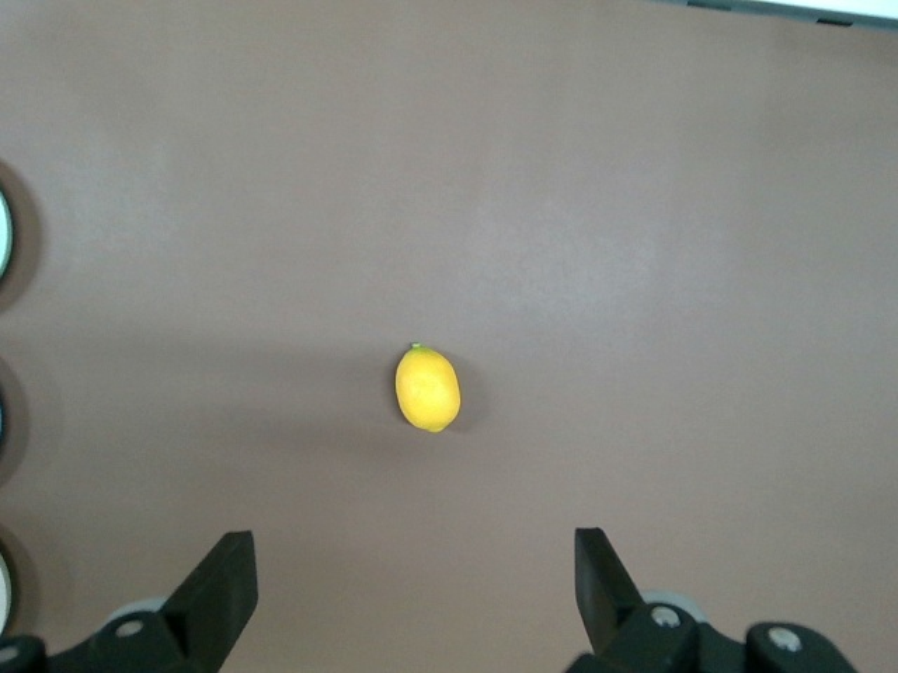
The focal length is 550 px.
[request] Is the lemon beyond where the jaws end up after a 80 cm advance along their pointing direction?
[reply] no
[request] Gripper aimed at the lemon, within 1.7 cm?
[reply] no
